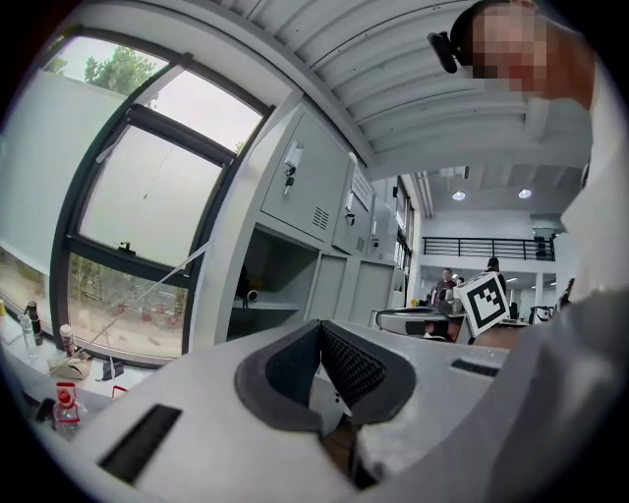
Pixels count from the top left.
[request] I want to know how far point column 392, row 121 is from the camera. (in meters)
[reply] 1.148 m
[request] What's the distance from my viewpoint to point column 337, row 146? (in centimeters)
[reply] 54.0 cm
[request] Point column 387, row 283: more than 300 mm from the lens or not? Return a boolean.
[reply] true
